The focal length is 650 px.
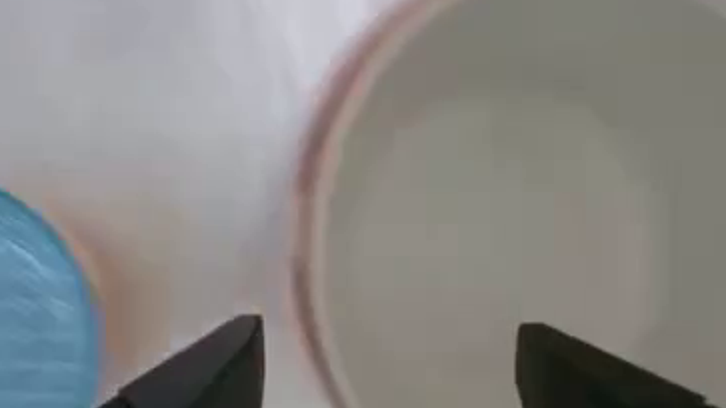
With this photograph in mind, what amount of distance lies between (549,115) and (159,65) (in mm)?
176

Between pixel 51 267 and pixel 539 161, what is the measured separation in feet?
0.620

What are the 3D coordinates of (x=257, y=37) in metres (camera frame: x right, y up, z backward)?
(-0.049, 0.077, -0.301)

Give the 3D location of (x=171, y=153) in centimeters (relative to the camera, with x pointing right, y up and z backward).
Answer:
(-8.8, 2.3, -29.4)

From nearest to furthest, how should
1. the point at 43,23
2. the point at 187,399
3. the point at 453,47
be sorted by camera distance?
the point at 187,399 → the point at 453,47 → the point at 43,23

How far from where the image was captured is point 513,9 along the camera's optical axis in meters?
0.193

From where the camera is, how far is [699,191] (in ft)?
0.716

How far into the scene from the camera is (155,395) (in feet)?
0.241

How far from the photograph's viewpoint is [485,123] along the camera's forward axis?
218 mm

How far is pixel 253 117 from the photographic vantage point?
0.979 ft

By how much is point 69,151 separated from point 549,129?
0.208 metres

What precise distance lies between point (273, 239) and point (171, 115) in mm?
74

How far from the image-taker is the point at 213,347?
0.297 feet

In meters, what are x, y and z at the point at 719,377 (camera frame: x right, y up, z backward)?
(0.110, -0.054, -0.201)

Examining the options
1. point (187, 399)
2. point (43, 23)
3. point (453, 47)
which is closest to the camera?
point (187, 399)

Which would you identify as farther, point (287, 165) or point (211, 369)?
point (287, 165)

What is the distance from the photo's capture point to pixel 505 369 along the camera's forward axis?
21.4 centimetres

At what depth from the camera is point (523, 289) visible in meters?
0.222

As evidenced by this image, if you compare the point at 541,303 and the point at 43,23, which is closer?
the point at 541,303

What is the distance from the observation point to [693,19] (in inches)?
7.73

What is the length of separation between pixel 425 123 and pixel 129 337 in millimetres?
171

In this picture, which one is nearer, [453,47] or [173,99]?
[453,47]

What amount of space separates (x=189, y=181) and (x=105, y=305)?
0.068 metres
